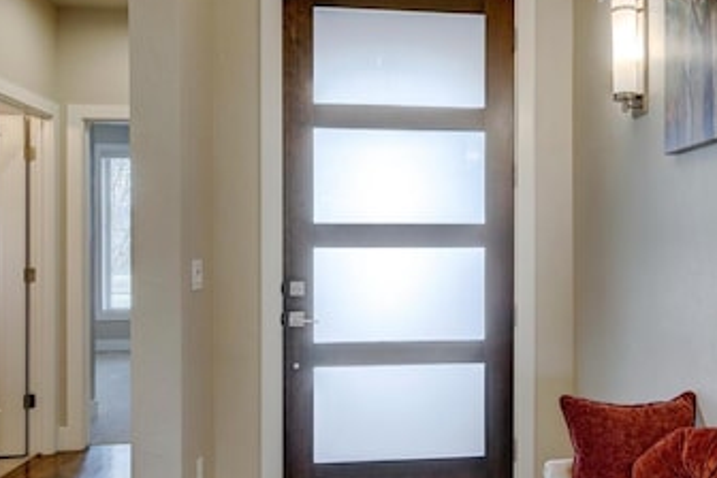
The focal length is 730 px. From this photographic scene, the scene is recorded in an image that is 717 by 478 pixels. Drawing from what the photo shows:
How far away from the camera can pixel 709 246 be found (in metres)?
2.04

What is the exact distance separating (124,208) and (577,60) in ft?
22.8

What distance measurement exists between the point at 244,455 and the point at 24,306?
218 cm

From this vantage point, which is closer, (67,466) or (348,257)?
(348,257)

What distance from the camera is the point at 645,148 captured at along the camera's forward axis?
8.36 ft

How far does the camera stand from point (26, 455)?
487 cm

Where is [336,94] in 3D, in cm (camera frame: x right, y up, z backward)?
(-9, 68, -352)

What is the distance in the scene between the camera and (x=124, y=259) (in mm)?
9284

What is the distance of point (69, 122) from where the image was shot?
5036 millimetres

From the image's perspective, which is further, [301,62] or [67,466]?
[67,466]

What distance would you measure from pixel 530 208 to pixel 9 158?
10.6 feet

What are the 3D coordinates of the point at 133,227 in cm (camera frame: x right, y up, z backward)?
(-79, 4, -277)

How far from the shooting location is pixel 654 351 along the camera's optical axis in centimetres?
246

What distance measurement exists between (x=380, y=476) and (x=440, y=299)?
2.93ft

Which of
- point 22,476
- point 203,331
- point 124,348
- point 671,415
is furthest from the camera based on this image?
point 124,348

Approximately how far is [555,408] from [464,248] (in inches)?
35.8

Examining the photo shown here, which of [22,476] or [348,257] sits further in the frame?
[22,476]

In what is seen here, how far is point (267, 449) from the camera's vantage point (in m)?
3.43

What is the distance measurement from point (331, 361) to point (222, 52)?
1.50 m

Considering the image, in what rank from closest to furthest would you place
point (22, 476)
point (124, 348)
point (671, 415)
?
point (671, 415) < point (22, 476) < point (124, 348)

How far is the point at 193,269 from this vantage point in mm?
3000

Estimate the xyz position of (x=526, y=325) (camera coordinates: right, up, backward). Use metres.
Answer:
(0.81, -0.42, -3.45)

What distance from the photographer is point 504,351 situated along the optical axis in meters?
3.50
